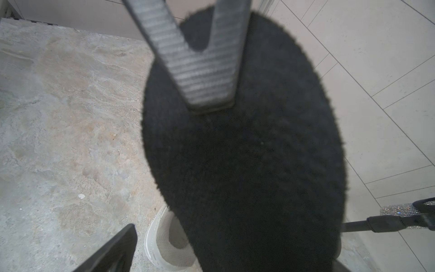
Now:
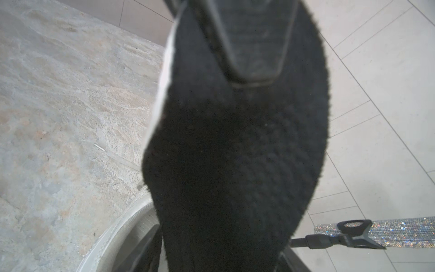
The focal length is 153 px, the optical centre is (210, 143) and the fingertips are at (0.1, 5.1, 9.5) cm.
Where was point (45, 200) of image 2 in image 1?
[121, 183]
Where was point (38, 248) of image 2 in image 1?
[120, 216]
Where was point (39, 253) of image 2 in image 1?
[122, 220]
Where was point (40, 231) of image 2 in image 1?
[120, 205]
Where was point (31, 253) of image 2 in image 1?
[116, 219]
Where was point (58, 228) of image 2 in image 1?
[131, 203]
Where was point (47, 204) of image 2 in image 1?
[122, 186]
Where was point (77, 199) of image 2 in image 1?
[140, 182]
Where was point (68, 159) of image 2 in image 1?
[132, 153]
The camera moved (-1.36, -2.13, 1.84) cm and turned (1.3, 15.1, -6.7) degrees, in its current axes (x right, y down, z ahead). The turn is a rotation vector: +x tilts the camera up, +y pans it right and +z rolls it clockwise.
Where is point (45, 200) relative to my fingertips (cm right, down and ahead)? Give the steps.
In image 1: (121, 183)
Lens distortion: small
Without the rotation = (121, 183) rotated by (-1.3, -15.1, 6.7) degrees = (49, 181)
Parallax in y = 181 - 200 = -19 px
Pixels from centre = 181 - 143 = 38 px
Depth = (focal length * move down - pixels from centre * move ahead) / parallax = (153 * (-2.13) - 38 * 1.84) / (-19) = (-325.89 - 69.92) / (-19) = -395.81 / (-19) = 20.8 cm
Right of the camera ~ -22.5 cm
Down from the camera ~ 7.1 cm
Offset = (right, down, depth) - fingertips = (-22.5, 7.1, 20.8) - (0.1, 5.1, 9.5) = (-22.6, 2.0, 11.3) cm
If I closed now, would that point be between the fingertips? no
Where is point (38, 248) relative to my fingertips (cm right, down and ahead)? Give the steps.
In image 1: (120, 216)
Lens distortion: small
Without the rotation = (120, 216) rotated by (-1.3, -15.1, 6.7) degrees = (41, 222)
Parallax in y = 222 - 248 = -26 px
Pixels from centre = 222 - 143 = 79 px
Depth = (focal length * move down - pixels from centre * move ahead) / parallax = (153 * (-2.13) - 79 * 1.84) / (-26) = (-325.89 - 145.36) / (-26) = -471.25 / (-26) = 18.1 cm
Right of the camera ~ -20.6 cm
Down from the camera ~ 11.6 cm
Offset = (right, down, depth) - fingertips = (-20.6, 11.6, 18.1) - (0.1, 5.1, 9.5) = (-20.7, 6.5, 8.6) cm
If I closed now, would that point be between the fingertips? no
